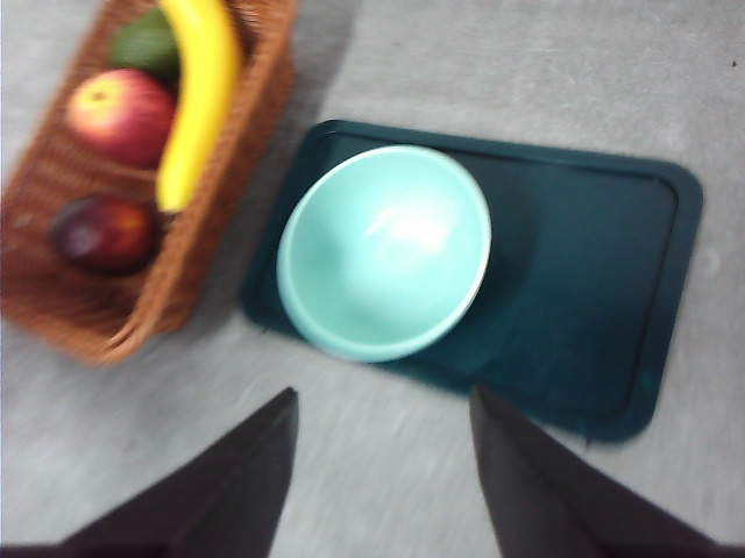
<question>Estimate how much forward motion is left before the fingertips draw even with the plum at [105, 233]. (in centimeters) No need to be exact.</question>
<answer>approximately 24 centimeters</answer>
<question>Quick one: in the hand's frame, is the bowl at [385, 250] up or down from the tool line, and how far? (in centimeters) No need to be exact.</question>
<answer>4 centimeters down</answer>
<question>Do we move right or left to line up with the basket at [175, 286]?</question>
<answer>left</answer>
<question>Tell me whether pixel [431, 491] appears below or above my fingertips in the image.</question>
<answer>below</answer>
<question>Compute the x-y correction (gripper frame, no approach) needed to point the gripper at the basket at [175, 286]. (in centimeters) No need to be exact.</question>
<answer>13 centimeters left, then 5 centimeters down</answer>
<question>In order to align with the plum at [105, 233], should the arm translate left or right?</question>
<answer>left</answer>
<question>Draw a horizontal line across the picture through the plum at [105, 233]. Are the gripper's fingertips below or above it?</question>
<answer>below</answer>
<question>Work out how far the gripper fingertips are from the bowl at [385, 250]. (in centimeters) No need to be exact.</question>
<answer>approximately 22 centimeters</answer>
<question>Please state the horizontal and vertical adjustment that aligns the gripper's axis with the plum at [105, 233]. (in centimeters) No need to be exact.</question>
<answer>19 centimeters left, then 3 centimeters down</answer>
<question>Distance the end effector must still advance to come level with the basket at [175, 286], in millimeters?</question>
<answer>approximately 206 millimeters</answer>
